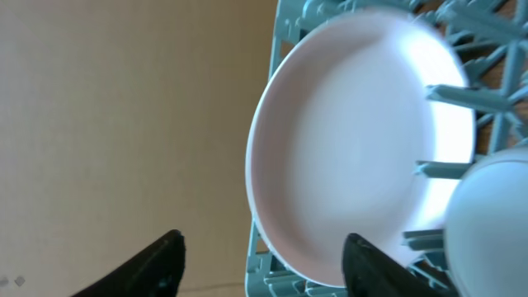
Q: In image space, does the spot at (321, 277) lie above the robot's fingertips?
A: no
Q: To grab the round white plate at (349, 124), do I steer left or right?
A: right
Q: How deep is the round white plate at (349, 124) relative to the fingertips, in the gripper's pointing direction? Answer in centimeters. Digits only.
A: 13.9
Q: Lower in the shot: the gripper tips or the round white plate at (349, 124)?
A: the gripper tips
